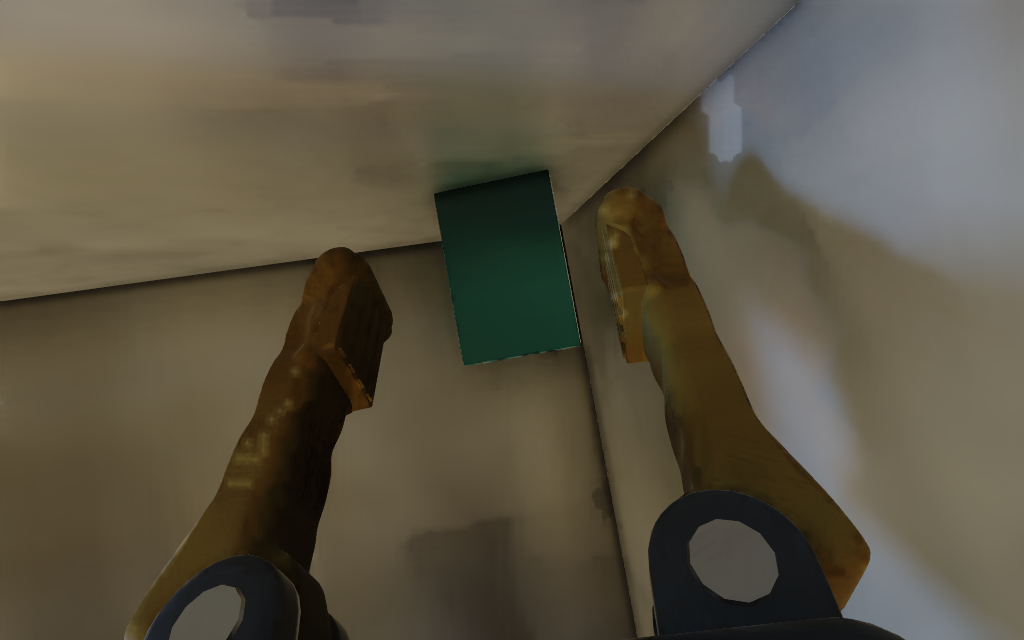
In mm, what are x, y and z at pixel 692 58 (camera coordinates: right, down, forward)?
(50, -72, 131)

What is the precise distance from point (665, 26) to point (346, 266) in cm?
9.8

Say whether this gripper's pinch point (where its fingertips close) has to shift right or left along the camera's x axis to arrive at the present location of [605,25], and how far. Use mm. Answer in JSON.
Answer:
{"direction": "right", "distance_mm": 28}

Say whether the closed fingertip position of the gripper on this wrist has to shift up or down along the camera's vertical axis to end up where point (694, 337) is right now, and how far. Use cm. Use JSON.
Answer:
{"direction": "down", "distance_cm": 1.8}

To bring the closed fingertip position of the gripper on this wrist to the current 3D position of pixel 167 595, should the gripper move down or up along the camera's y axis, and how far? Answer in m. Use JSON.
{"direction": "down", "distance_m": 0.054}

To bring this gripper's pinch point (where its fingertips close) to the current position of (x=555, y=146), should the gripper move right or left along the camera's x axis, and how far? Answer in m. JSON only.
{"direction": "right", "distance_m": 0.023}

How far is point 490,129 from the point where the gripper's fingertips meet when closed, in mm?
49

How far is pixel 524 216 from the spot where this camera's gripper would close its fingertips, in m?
0.072

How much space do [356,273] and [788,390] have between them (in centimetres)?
12.7

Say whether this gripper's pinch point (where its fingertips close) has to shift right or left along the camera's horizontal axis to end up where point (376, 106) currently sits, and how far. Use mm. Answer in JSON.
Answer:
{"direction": "left", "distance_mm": 29}

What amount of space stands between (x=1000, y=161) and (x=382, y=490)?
28.7cm

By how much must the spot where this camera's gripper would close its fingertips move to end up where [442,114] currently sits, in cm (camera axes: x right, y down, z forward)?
(-1.3, -4.4, 0.2)

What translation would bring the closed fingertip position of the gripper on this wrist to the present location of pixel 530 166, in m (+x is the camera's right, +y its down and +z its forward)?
(0.015, -0.047, 0.058)

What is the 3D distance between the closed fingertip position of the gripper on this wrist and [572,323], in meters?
0.072

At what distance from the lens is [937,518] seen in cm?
10.3

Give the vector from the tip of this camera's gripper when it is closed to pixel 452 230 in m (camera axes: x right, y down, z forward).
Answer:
(-0.018, -0.023, 0.068)

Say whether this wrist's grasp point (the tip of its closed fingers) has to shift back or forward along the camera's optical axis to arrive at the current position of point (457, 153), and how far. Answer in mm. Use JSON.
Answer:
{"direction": "forward", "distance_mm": 32}

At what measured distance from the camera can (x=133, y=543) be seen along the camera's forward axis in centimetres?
25.7

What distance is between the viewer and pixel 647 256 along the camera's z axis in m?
0.104

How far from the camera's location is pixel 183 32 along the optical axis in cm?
8.8
